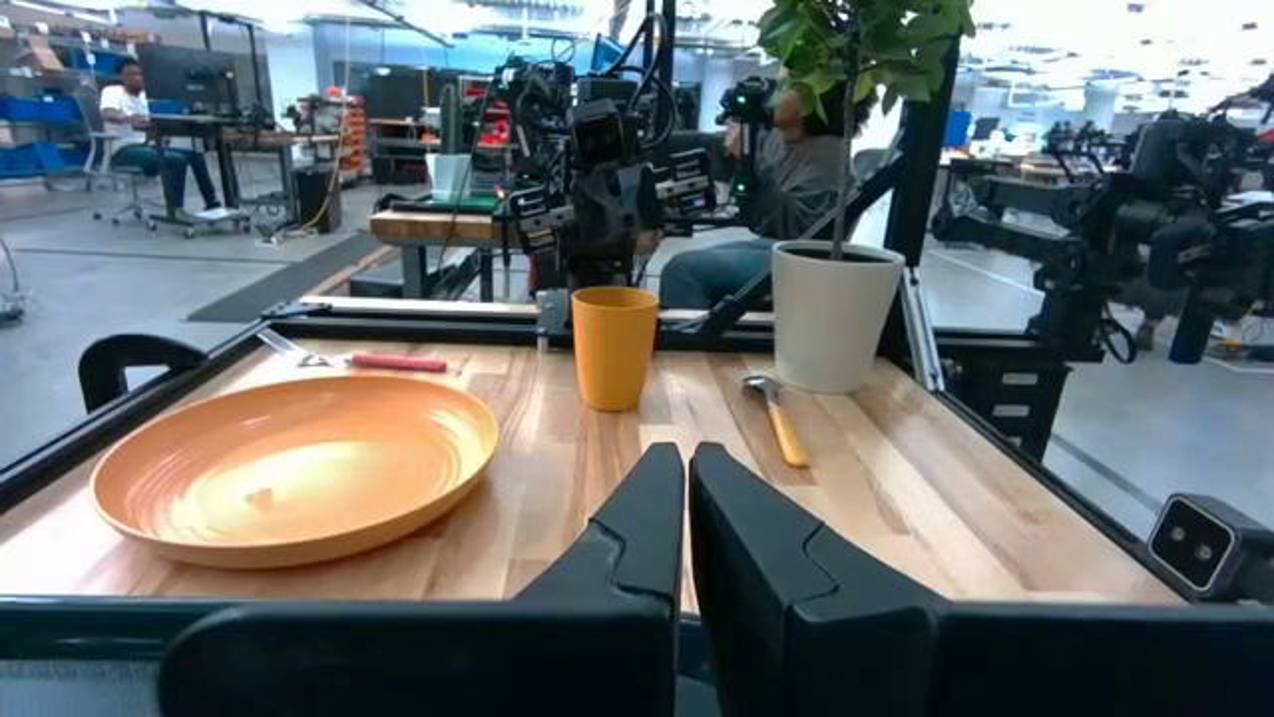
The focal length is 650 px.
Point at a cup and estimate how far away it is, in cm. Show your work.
Pixel: (608, 359)
Endpoints: (615, 287), (615, 411)
Span in the image = 411 - 287 = 124 px
True span: about 11.8 cm
Distance = focal length * true span / span in the image = 650 * 11.8 / 124 = 61.9 cm
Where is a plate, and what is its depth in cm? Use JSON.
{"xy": [293, 471], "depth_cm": 47.2}
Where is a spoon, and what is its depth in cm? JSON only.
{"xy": [763, 385], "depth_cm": 66.2}
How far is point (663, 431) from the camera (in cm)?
57.2
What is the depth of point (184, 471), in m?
0.45
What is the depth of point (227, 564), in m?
0.36
